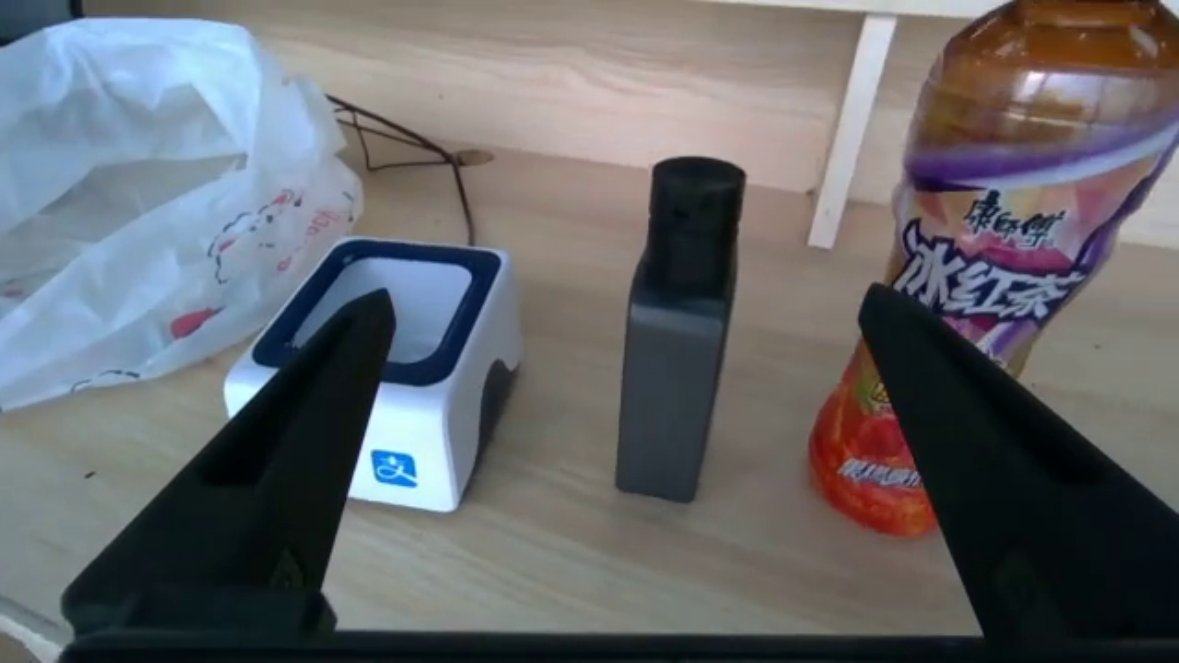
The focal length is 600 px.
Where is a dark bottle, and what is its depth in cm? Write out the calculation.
Pixel: (678, 350)
Edge pixels: (627, 319), (725, 335)
Apparent size = √((725 - 627)² + (335 - 319)²) = 99 px
True size ≈ 3.2 cm
Distance = focal length × true size / apparent size = 600 × 3.2 / 99 = 19.4 cm
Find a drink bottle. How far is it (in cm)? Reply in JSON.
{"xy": [977, 277], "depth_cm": 17.0}
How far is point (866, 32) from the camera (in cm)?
35.9
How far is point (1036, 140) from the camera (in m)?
0.151
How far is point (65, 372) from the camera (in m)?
0.297
